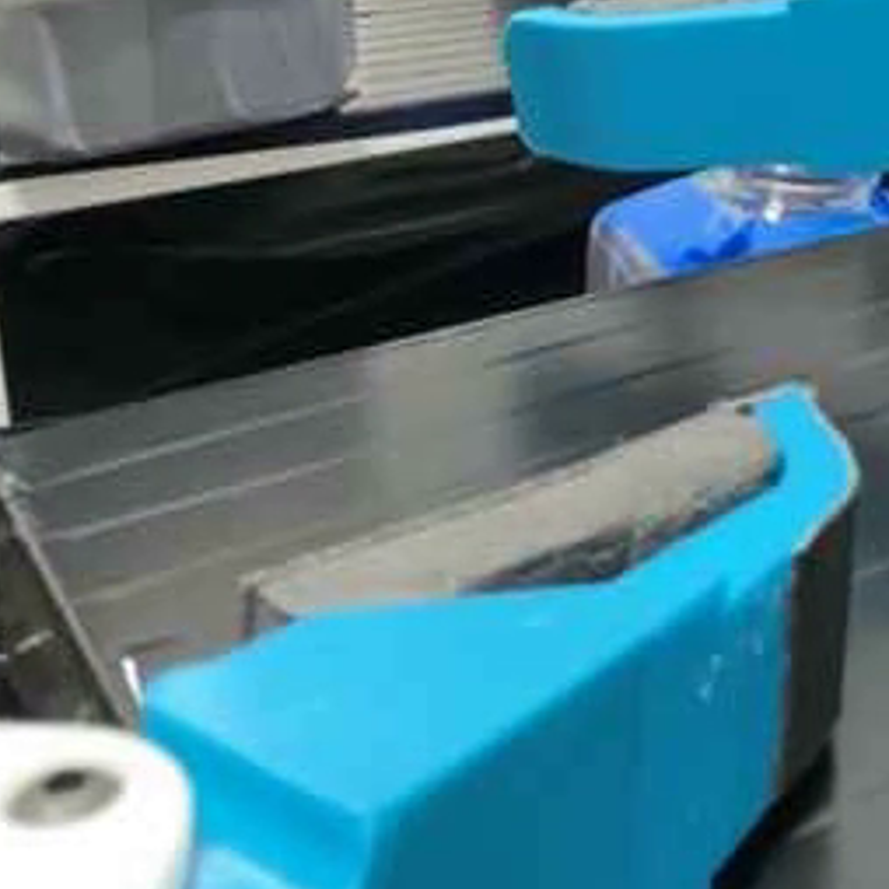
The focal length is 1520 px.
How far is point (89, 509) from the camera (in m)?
0.208
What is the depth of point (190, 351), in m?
0.666
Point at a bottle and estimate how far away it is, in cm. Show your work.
Location: (747, 225)
Opposite edges: (590, 247), (883, 178)
Size in the image = sqrt((883 - 590)^2 + (247 - 178)^2) = 301 px
True size: about 7.0 cm
Distance from the camera = focal length * true size / size in the image = 1520 * 7.0 / 301 = 35.3 cm
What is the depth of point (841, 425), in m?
0.232
